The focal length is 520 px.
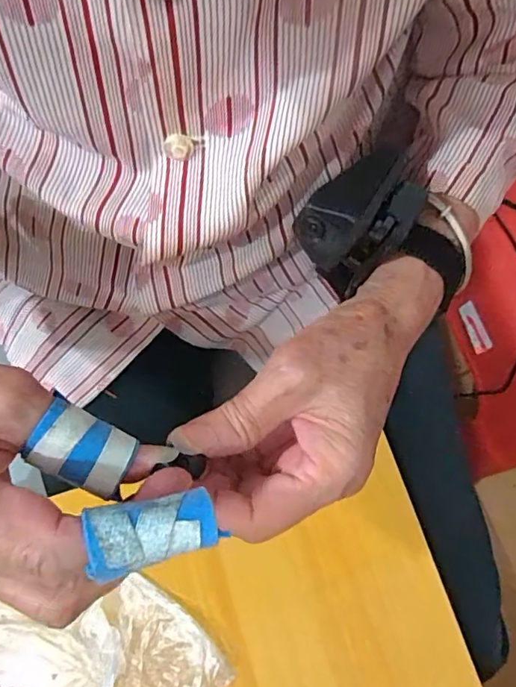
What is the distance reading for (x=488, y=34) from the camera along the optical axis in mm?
277

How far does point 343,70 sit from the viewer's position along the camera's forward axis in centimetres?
22.1

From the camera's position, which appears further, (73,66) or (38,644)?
(38,644)

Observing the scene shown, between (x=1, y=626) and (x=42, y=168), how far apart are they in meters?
0.27

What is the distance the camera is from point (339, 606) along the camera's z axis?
0.32m

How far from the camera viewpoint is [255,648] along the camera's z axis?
1.013 ft

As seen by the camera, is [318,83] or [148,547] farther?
[318,83]

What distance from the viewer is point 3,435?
0.549 feet

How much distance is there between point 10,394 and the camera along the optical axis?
17.0 centimetres

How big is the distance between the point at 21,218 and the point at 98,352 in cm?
10.7

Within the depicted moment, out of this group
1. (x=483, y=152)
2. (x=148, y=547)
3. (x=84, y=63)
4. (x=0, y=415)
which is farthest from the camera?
(x=483, y=152)

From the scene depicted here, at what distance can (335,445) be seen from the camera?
0.20 metres

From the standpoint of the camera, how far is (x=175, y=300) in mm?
327

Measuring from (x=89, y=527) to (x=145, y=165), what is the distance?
182mm

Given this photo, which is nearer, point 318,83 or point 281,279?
point 318,83

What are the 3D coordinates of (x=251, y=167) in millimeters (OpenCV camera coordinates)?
(-4, -80, 246)

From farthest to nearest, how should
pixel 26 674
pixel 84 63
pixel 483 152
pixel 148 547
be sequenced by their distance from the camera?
pixel 26 674 > pixel 483 152 > pixel 84 63 > pixel 148 547

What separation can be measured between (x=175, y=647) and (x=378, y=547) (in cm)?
14.1

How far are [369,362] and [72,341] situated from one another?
0.25m

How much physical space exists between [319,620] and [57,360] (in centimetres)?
25.5

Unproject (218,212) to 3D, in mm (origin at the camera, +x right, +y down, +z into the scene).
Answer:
(-21, -67, 273)

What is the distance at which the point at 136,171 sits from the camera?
260 millimetres

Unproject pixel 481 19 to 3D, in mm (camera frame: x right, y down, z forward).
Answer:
(109, -159, 276)
